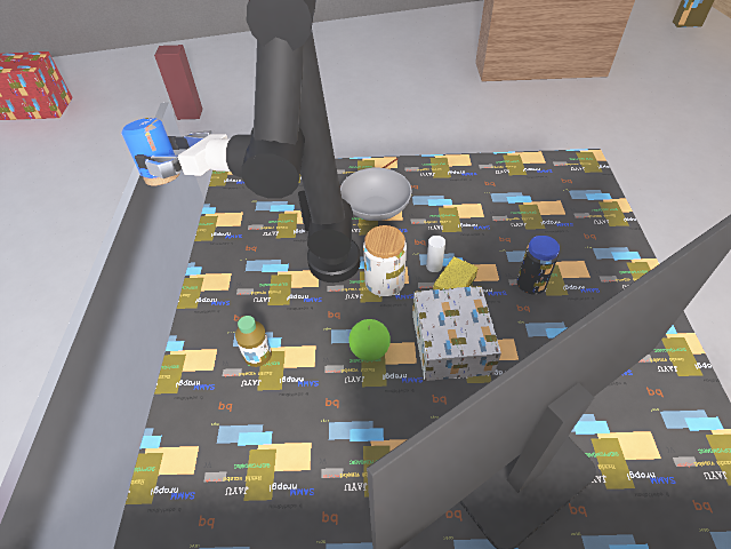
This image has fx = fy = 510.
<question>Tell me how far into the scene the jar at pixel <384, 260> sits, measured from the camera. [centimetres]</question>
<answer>99.3</answer>
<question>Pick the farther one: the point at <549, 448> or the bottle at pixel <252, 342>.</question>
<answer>bottle at pixel <252, 342></answer>
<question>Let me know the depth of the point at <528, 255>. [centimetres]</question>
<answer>100.9</answer>
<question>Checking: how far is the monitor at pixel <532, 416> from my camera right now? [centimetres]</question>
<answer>61.9</answer>
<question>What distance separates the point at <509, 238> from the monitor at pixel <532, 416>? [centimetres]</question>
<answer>63.1</answer>
